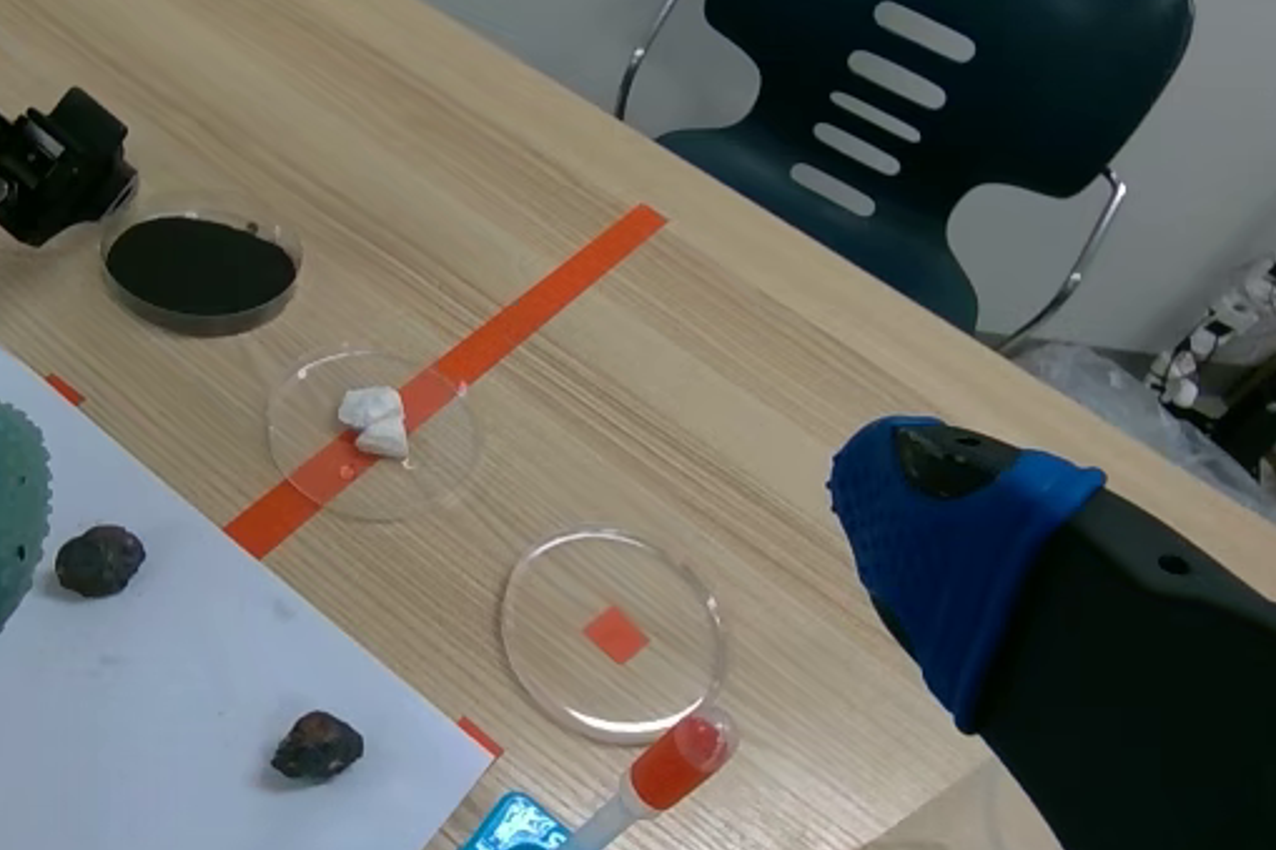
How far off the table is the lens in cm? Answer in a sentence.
The lens's height over the table is 33.0 centimeters.
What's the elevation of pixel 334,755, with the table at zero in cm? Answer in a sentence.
Measured up from the table, pixel 334,755 is at 1.6 centimeters.
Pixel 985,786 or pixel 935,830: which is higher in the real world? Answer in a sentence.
Of pixel 985,786 and pixel 935,830, pixel 985,786 is higher.
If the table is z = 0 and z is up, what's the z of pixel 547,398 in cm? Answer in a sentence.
Measured up from the table, pixel 547,398 is at 0.0 centimeters.
